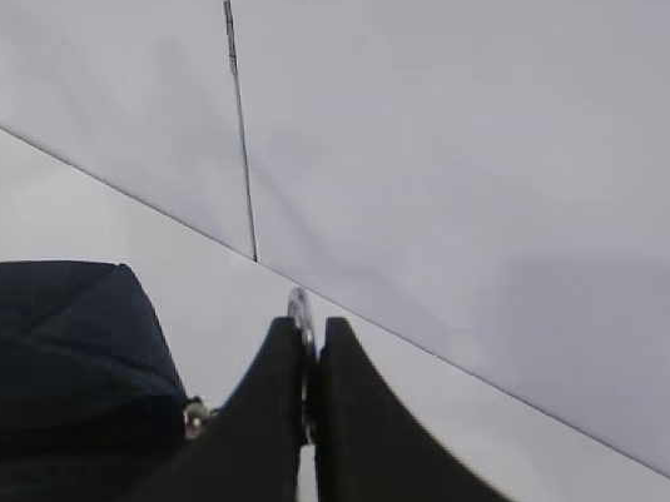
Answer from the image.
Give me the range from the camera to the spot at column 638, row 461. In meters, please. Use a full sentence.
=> The distance from the camera to the spot at column 638, row 461 is 0.387 meters.
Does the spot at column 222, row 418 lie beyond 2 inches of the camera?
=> Yep
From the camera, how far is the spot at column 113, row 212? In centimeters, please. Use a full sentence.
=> Measured from the camera, the spot at column 113, row 212 is 55.2 centimeters away.
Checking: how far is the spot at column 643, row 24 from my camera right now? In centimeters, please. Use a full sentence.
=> The spot at column 643, row 24 appears at a camera distance of 23.9 centimeters.
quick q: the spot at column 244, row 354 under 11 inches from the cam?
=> Nope
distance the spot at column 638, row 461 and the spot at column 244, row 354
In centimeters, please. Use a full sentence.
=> The spot at column 638, row 461 and the spot at column 244, row 354 sit about 26.0 centimeters from each other.
